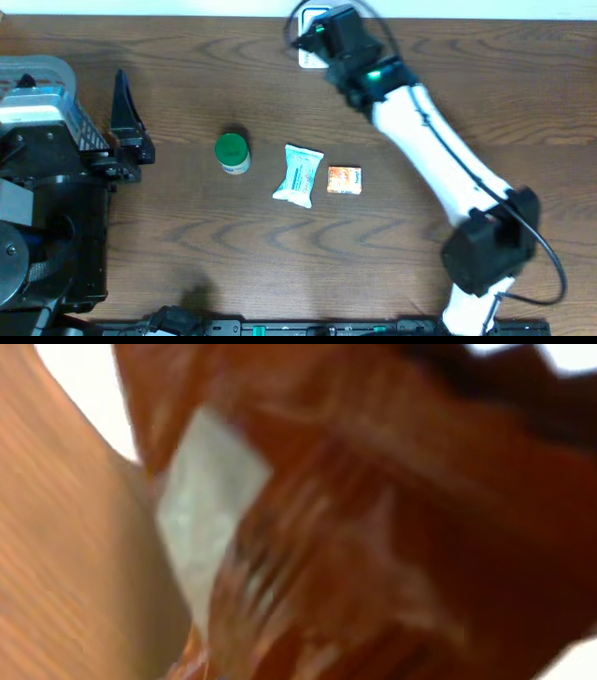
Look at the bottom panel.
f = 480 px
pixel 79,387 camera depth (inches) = 10
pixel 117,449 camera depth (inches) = 12
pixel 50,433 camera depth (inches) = 11
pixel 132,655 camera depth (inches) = 12
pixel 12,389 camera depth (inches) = 10
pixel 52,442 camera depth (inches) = 11
